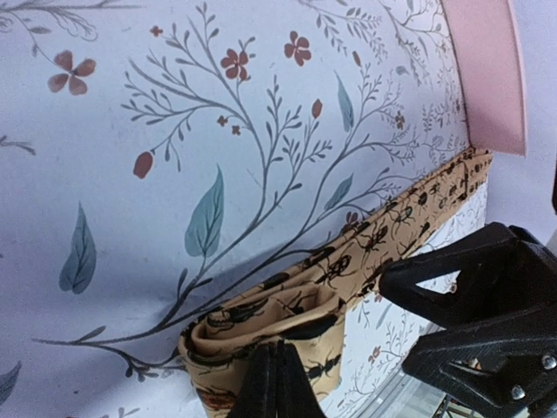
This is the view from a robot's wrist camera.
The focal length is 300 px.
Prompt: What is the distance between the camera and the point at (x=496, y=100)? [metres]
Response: 0.280

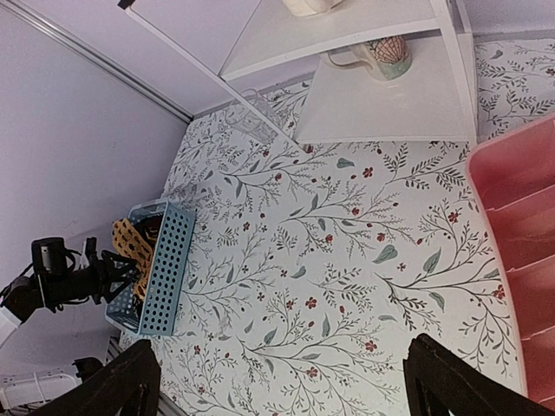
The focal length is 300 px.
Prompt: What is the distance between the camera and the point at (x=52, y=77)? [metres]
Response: 0.585

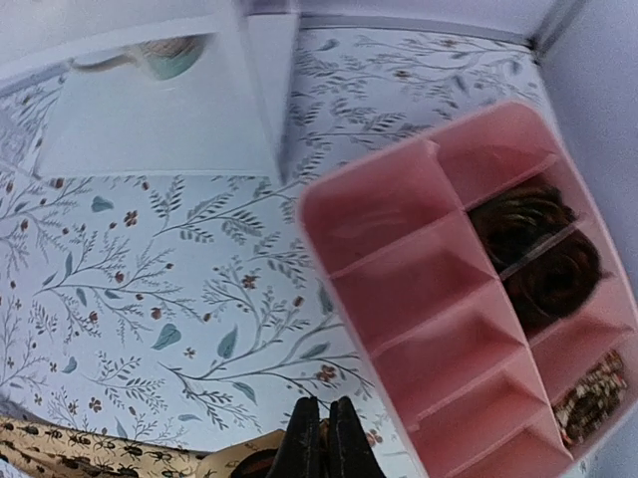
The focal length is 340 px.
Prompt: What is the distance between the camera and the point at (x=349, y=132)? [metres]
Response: 0.329

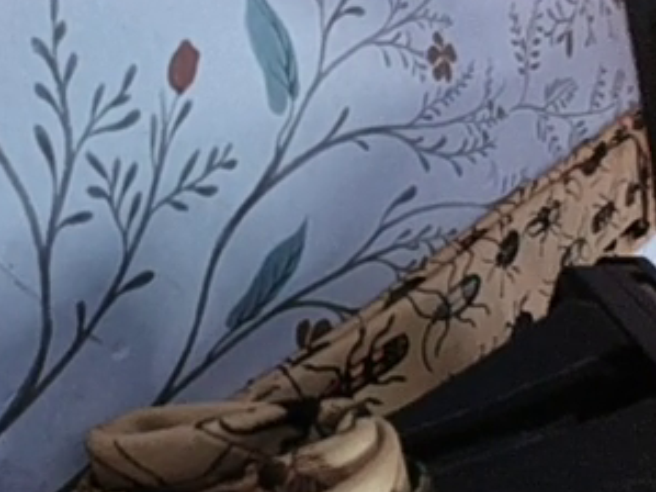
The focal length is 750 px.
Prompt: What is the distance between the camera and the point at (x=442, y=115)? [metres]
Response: 0.197

